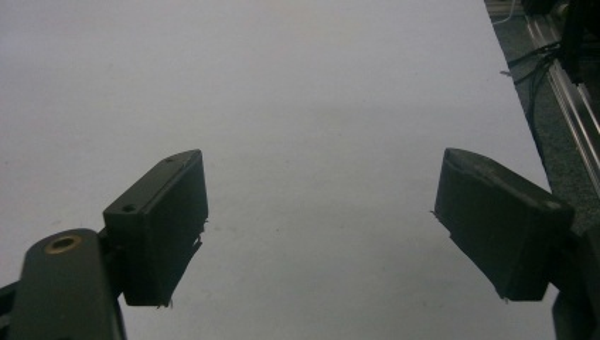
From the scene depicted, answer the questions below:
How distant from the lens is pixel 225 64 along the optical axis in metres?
0.193

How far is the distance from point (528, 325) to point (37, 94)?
0.289 metres

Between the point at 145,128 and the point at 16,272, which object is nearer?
the point at 16,272

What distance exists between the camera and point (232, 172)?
0.518ft

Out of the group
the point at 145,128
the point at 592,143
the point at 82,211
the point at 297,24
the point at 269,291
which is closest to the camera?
the point at 269,291

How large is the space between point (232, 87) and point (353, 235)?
4.40 inches

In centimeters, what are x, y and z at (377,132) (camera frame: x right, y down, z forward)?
(4.1, -1.9, 16.1)

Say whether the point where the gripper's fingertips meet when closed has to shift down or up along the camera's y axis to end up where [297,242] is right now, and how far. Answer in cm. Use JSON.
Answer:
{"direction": "down", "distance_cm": 2.6}

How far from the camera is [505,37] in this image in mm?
1119

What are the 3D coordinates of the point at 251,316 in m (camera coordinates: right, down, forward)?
(-0.020, 0.060, 0.125)

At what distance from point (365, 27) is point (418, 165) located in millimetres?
101

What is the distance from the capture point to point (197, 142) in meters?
0.168

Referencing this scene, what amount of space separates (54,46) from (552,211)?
295 mm

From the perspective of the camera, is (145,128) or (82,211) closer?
(82,211)

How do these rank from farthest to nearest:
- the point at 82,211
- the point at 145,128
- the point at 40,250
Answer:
the point at 145,128 → the point at 82,211 → the point at 40,250

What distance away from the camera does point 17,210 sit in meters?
0.157

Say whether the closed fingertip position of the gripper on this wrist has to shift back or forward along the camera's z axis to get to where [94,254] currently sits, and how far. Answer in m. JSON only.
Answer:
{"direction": "back", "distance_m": 0.050}

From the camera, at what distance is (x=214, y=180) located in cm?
15.6

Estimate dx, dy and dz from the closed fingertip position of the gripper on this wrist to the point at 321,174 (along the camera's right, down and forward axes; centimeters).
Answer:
(0.2, -0.4, 4.1)

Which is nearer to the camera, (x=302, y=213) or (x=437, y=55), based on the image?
(x=302, y=213)

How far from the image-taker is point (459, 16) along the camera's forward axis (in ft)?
0.634

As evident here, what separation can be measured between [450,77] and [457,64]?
1.1cm

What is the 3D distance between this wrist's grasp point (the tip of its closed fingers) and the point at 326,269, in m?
0.041

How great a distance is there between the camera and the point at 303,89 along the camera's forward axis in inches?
7.02

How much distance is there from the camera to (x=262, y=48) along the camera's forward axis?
19.6 cm

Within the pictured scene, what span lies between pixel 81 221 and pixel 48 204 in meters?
0.024

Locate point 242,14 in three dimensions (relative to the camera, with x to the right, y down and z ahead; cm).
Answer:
(-3.9, -10.7, 21.3)
